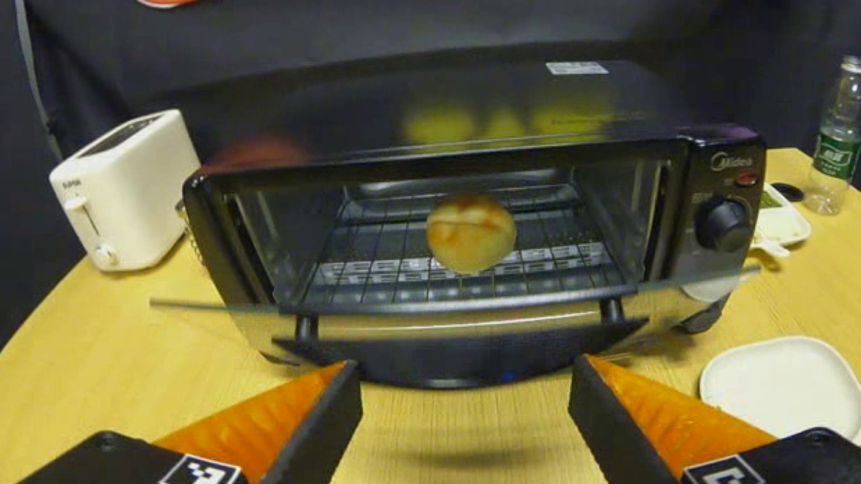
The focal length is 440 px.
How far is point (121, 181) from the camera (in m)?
0.38
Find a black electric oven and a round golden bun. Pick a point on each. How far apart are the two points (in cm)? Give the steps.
Black electric oven: at (722, 167), depth ≈ 21.5 cm
Round golden bun: at (470, 232), depth ≈ 32.5 cm
Gap in the image plane ≈ 14.6 cm
Depth gap = 32.5 - 21.5 = 11.0 cm
Straight-line distance = √(gap in the image plane² + depth gap²) = √(14.6² + 11.0²) = 18.3 cm
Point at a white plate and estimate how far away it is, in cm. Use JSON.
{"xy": [787, 387], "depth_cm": 24.2}
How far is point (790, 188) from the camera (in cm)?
49.6
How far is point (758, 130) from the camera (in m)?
0.66
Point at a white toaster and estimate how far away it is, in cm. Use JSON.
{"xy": [124, 188], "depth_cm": 38.9}
